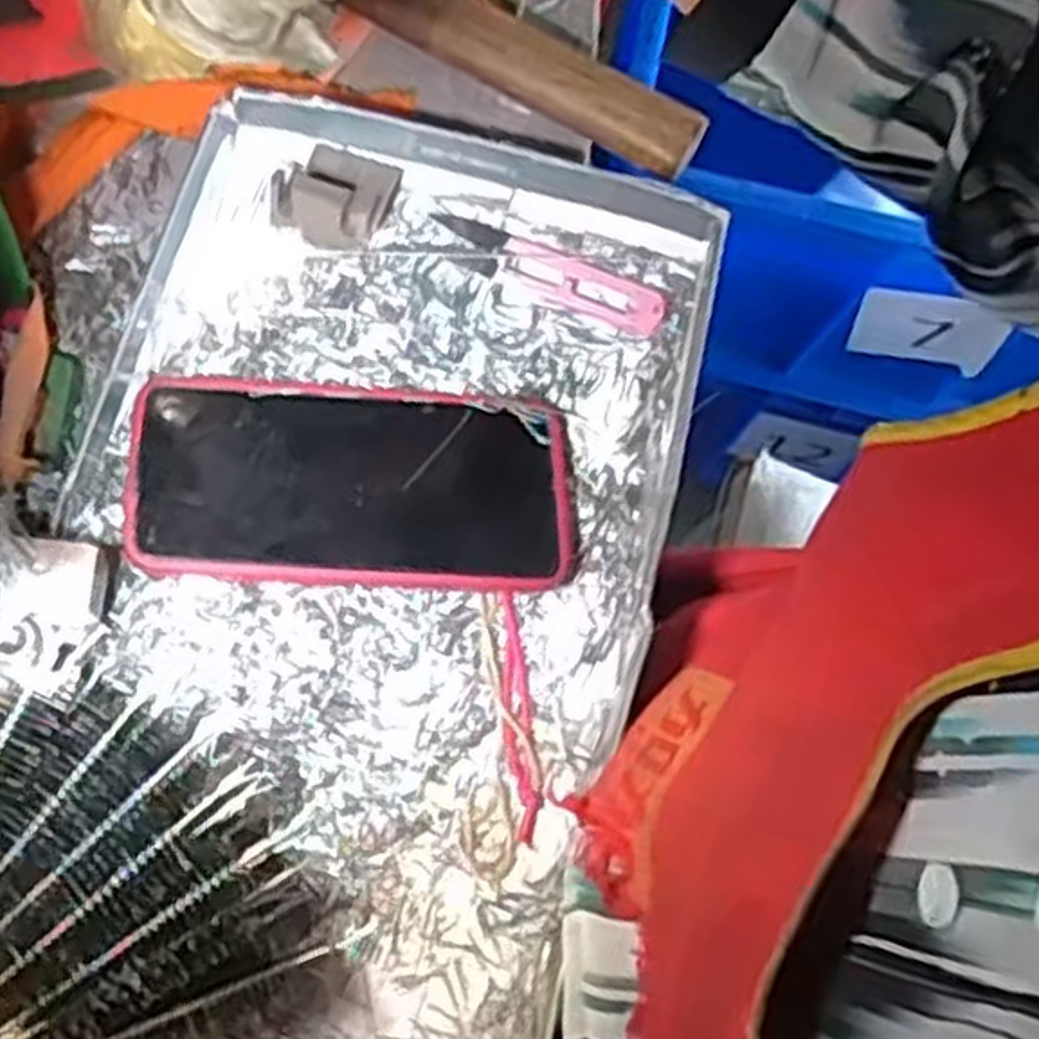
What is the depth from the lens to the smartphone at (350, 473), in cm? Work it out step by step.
Opposite edges: (127, 473), (572, 505)
Actual size across the view ≈ 16.5 cm
Size in the image = √((572 - 127)² + (505 - 473)²) = 446 px
Focal length ≈ 1200 px
Distance from the camera = focal length × actual size / size in the image = 1200 × 16.5 / 446 = 44.4 cm
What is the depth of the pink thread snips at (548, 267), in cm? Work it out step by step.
Opposite edges: (430, 219), (665, 318)
Actual size across the view ≈ 10.5 cm
Size in the image = √((665 - 430)² + (318 - 219)²) = 255 px
Distance from the camera = focal length × actual size / size in the image = 1200 × 10.5 / 255 = 49.4 cm
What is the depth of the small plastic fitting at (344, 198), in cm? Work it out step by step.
Opposite edges: (271, 185), (401, 185)
Actual size across the view ≈ 5.3 cm
Size in the image = 401 - 271 = 130 px
Distance from the camera = focal length × actual size / size in the image = 1200 × 5.3 / 130 = 48.9 cm
